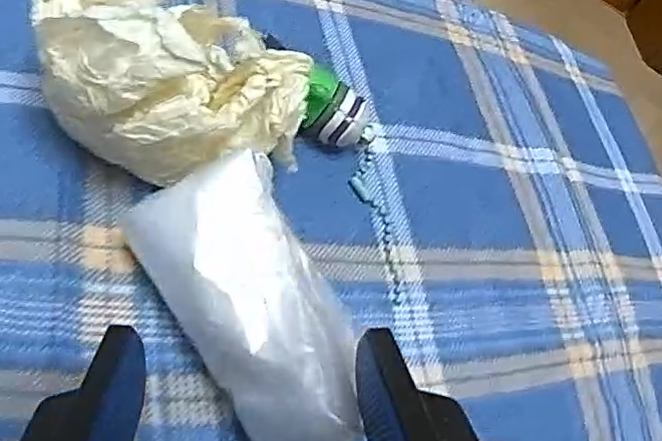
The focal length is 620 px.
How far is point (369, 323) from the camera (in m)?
0.163
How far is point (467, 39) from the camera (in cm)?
26.3
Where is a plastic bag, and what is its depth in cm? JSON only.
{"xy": [213, 243], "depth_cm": 13.3}
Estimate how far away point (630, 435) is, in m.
0.174
